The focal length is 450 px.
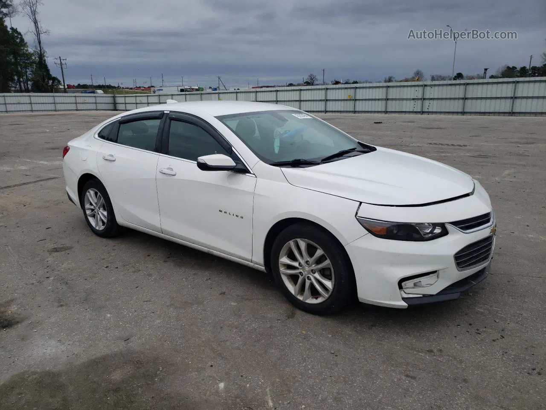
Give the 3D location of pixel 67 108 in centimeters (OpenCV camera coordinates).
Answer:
(-2534, -1187, 5550)

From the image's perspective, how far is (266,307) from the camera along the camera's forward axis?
12.2 feet

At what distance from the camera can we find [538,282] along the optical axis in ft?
13.3

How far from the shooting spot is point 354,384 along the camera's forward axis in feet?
8.98

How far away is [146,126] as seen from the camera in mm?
4793

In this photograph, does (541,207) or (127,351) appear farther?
(541,207)

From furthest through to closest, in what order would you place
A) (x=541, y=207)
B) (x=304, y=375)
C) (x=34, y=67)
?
(x=34, y=67) → (x=541, y=207) → (x=304, y=375)

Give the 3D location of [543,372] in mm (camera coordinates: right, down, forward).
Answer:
(1678, 1039, 2793)

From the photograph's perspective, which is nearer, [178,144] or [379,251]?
[379,251]

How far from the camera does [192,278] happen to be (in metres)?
4.28

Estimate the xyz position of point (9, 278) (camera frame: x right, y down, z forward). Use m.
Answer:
(-2.55, 0.71, 4.36)

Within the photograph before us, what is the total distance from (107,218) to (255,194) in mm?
2406

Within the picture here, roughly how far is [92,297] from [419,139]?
13830 millimetres

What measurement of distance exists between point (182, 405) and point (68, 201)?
5643 mm

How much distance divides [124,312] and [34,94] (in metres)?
56.7

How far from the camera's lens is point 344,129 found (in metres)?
21.6

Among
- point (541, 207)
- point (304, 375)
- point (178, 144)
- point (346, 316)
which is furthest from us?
point (541, 207)

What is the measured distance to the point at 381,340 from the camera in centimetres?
320

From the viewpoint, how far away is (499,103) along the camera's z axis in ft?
108

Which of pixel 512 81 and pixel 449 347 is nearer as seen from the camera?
pixel 449 347

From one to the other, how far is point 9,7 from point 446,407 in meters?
85.5

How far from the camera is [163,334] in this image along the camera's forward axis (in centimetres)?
332

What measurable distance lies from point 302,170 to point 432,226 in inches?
42.1
